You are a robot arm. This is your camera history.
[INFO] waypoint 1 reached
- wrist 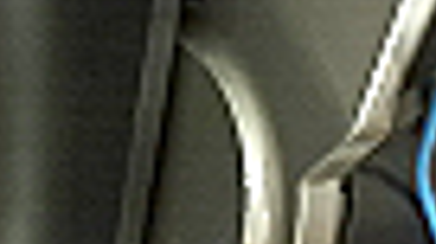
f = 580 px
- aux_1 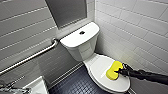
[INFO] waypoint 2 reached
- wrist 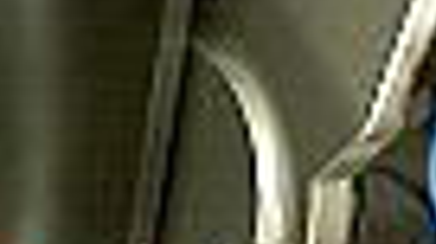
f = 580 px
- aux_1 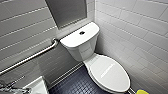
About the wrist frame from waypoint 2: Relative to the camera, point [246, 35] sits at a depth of 0.187 metres.
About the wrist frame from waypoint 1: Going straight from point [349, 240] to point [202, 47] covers 0.076 metres.
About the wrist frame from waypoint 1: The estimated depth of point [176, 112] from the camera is 0.197 metres.
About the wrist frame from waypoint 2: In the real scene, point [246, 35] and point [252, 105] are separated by 0.025 metres, point to point.
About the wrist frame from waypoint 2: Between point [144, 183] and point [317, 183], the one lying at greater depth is point [144, 183].
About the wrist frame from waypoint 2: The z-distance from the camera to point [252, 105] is 0.178 metres.
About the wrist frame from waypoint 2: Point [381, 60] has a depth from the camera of 0.155 metres.
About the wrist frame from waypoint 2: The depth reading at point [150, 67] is 0.189 metres.
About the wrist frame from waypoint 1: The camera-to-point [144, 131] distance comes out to 0.192 metres.
